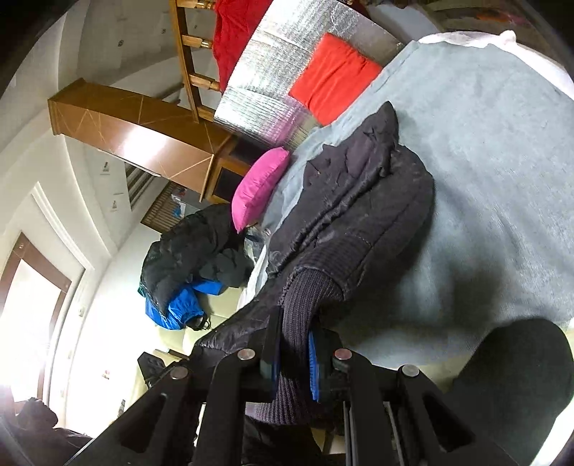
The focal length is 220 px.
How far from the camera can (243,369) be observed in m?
0.07

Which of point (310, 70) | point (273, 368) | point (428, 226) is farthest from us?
point (310, 70)

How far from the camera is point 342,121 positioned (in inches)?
27.29

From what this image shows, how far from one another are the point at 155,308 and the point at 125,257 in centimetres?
372.9

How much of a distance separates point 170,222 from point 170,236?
3.92 meters

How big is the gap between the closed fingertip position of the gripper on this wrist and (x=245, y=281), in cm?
91.4

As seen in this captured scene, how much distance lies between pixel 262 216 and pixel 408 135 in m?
0.80

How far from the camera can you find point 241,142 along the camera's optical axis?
4.097ft

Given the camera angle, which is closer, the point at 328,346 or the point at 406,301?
the point at 328,346

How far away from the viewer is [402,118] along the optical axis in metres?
0.34

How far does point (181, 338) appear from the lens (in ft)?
3.33

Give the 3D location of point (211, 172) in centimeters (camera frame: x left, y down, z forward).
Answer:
(49.1, -49.0, 123.9)

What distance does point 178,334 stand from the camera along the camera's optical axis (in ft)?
3.36

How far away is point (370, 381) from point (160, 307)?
115.5 centimetres

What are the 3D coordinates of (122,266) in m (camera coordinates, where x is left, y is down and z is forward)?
(3.410, 0.300, 3.508)

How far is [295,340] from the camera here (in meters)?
0.10

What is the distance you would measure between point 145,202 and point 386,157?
5190 millimetres

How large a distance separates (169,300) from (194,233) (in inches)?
14.11

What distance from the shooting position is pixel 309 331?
0.10m

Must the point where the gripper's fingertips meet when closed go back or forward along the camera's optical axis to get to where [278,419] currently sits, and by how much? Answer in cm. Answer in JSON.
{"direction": "back", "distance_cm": 4.3}

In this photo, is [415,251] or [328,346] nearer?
[328,346]

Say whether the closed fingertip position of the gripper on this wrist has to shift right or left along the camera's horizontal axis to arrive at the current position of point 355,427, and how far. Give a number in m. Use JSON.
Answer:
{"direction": "right", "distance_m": 0.017}

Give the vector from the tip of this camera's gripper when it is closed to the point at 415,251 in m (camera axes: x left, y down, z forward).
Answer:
(-0.146, -0.037, 0.102)

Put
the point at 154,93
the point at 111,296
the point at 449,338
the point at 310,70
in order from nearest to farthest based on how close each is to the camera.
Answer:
1. the point at 449,338
2. the point at 310,70
3. the point at 154,93
4. the point at 111,296

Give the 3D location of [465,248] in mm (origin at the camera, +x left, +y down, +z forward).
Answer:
(-174, -3, 170)

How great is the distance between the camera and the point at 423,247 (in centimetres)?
22.4

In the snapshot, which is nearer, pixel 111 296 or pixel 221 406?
pixel 221 406
